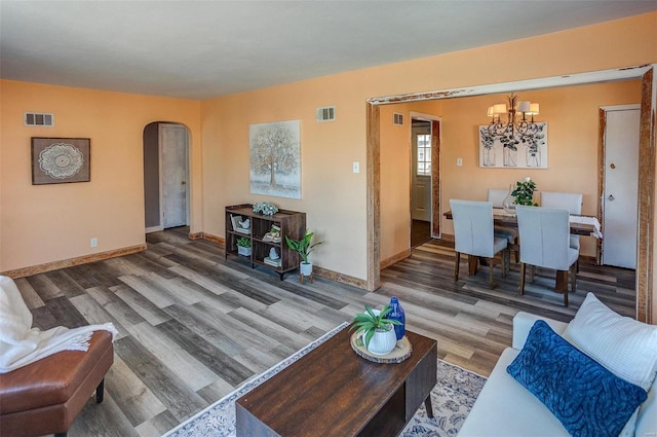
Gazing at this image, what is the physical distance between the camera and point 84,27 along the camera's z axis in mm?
2658

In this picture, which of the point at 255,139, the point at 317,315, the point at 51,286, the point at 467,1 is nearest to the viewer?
the point at 467,1

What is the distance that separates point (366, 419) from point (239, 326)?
2019 mm

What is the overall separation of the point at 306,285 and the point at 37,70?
369 centimetres

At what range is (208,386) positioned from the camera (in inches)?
96.5

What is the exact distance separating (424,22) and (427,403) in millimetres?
2474

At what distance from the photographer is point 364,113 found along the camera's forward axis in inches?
157

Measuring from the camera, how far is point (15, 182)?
14.9ft

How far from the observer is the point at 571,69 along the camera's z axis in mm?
2760

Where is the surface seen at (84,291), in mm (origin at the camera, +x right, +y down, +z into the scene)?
(-2699, 807, 4117)

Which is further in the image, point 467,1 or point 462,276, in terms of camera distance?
point 462,276

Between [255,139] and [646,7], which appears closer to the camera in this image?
[646,7]

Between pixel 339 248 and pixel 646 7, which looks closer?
pixel 646 7

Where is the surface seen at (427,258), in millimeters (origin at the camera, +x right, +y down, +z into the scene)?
(1449, 586, 5441)

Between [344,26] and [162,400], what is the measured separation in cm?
278

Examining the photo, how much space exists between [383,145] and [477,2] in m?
2.66

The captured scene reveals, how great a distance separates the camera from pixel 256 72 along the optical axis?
4.12 m

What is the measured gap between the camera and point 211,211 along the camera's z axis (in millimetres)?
6426

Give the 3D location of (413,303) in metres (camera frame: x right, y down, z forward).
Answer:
(0.86, 0.87, 3.78)

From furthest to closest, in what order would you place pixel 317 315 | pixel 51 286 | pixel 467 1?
pixel 51 286 > pixel 317 315 > pixel 467 1

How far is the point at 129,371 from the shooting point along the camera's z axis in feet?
8.53

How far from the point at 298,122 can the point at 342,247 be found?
1659 mm

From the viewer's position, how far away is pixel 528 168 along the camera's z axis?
5.43 m
